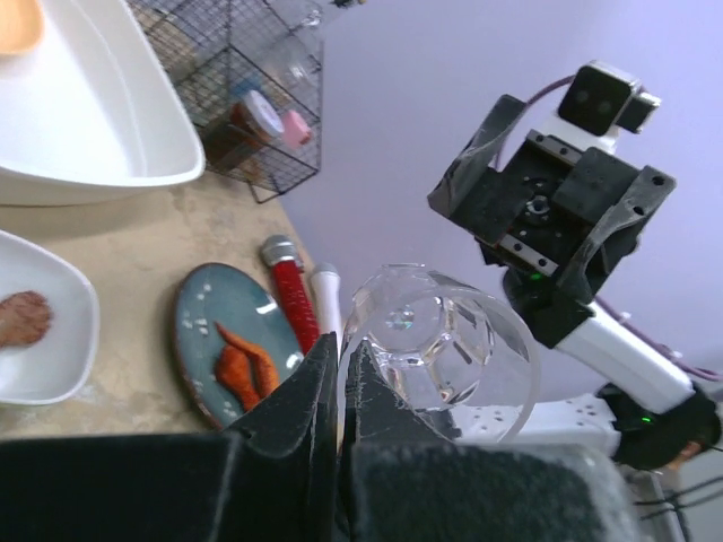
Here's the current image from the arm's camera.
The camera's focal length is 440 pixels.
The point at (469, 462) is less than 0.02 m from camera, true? No.
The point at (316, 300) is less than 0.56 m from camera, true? No.
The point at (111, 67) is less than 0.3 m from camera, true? No.
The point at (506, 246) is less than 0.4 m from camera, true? Yes.
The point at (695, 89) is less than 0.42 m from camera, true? No.
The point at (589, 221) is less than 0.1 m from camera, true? No.
